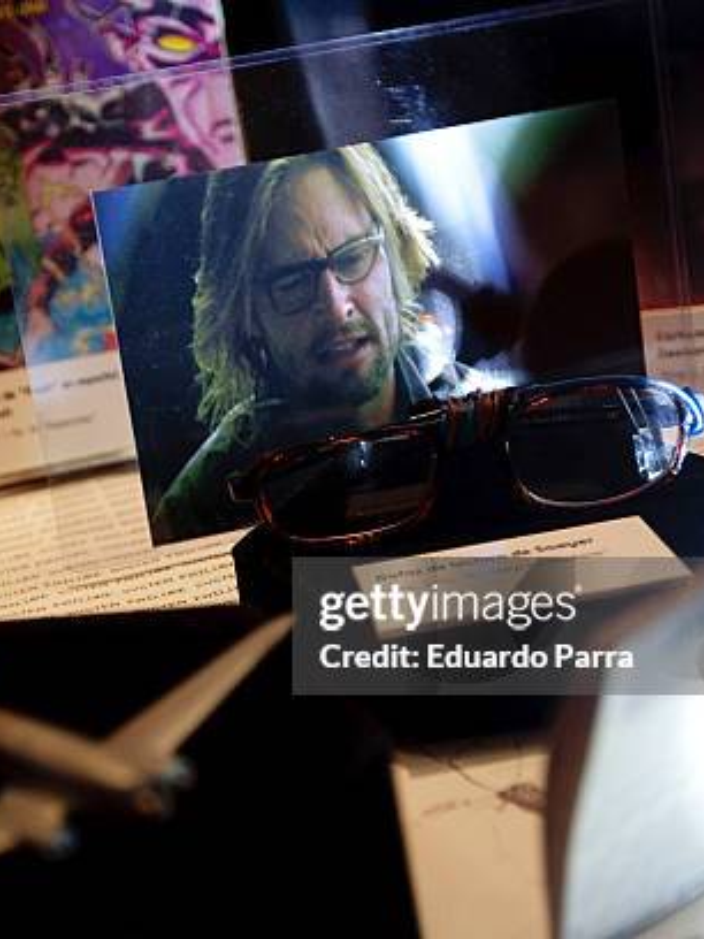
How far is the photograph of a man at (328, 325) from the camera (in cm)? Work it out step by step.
Endpoints: (114, 329), (629, 232)
Real size ≈ 19.2 cm
Size in pixels = √((629 - 114)² + (329 - 232)²) = 524 px
Focal length ≈ 1470 px
Depth = focal length · real size / size in pixels = 1470 · 19.2 / 524 = 53.9 cm
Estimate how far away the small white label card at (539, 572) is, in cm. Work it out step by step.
Endpoints: (370, 612), (681, 560)
Real size ≈ 9.6 cm
Size in pixels = √((681 - 370)² + (612 - 560)²) = 315 px
Depth = focal length · real size / size in pixels = 1470 · 9.6 / 315 = 44.8 cm
